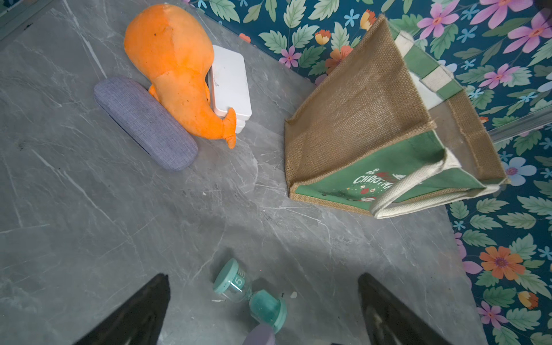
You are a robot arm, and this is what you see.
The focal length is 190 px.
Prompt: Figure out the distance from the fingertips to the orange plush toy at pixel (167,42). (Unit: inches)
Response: 12

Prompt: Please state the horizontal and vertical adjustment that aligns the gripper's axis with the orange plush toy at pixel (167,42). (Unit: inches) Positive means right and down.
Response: -5, -5

